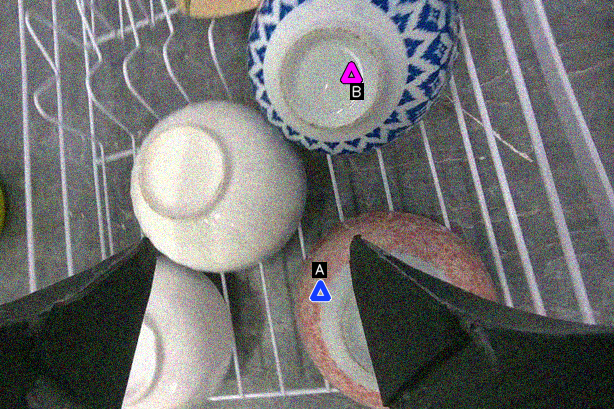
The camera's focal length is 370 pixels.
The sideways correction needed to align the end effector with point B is 4.5 centimeters to the right.
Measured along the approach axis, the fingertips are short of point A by 0.7 centimeters.
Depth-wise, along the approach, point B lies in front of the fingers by 7.0 centimeters.
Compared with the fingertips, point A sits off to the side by 3.6 centimeters to the right.
